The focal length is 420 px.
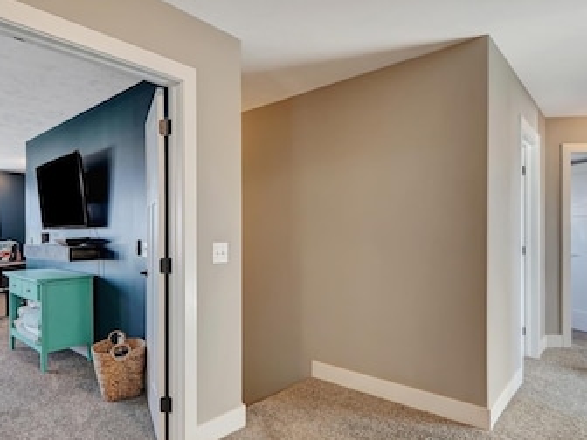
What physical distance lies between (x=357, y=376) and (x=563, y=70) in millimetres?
2736

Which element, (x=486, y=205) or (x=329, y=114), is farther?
(x=329, y=114)

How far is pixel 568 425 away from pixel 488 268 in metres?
1.10

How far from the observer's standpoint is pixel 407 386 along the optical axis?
119 inches

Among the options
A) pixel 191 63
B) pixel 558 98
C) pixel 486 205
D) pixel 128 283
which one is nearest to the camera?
pixel 191 63

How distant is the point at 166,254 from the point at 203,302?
347 millimetres

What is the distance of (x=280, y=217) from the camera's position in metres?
3.82

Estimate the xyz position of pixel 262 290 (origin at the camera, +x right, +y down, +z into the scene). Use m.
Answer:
(-0.34, 0.68, 3.97)

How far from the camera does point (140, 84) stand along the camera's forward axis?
3.26m

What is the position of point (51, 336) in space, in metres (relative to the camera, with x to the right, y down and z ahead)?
(-2.07, 0.99, 3.22)

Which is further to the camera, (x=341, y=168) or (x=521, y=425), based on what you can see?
(x=341, y=168)

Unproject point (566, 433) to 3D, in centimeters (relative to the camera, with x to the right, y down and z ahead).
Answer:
(156, 127, 275)

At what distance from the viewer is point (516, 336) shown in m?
3.46

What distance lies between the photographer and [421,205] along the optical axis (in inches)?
119

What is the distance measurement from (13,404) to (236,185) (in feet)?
7.12

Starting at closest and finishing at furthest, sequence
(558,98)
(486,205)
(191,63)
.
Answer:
1. (191,63)
2. (486,205)
3. (558,98)

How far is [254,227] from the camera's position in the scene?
402 centimetres

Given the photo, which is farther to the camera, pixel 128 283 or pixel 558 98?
pixel 558 98

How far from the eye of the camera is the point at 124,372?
280 centimetres

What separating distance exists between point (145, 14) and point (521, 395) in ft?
11.6

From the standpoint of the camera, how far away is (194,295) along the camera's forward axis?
2.25m

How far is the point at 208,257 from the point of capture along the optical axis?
2350 millimetres

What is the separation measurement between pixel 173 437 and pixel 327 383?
150cm
